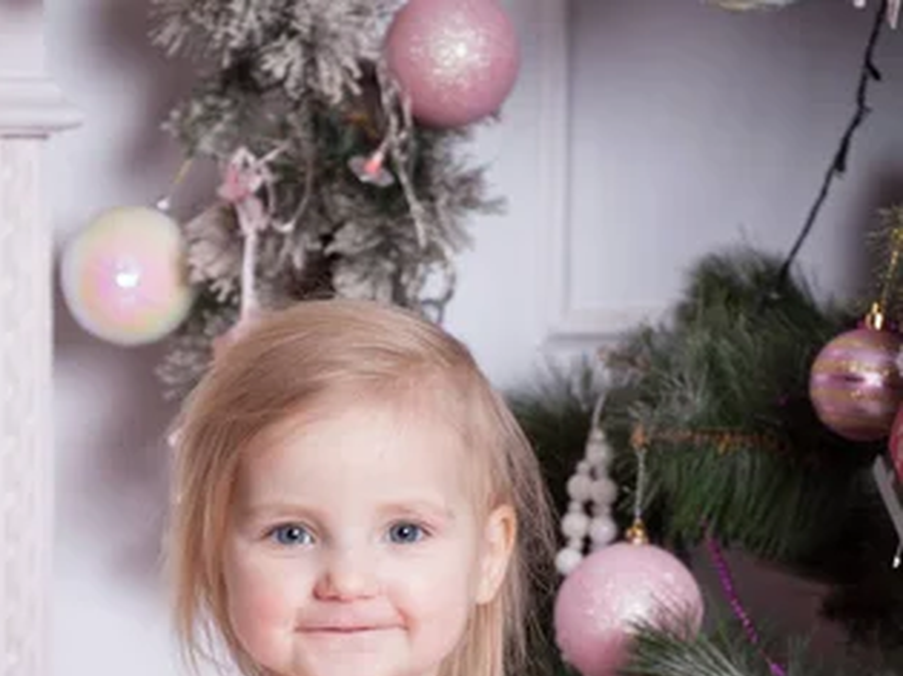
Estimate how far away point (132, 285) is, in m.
2.843
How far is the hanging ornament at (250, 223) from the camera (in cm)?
280.9
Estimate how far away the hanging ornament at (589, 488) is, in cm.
280.5
